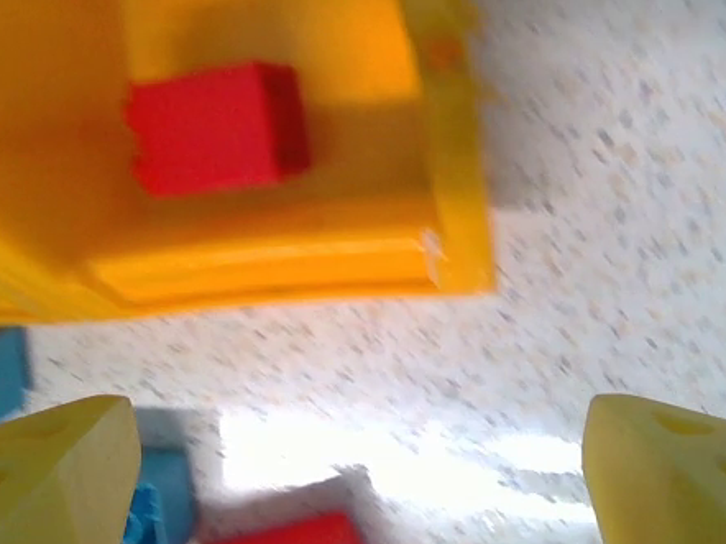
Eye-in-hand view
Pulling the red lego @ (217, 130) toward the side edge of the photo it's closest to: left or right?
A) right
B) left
B) left

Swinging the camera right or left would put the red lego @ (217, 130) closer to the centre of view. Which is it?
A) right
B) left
B) left

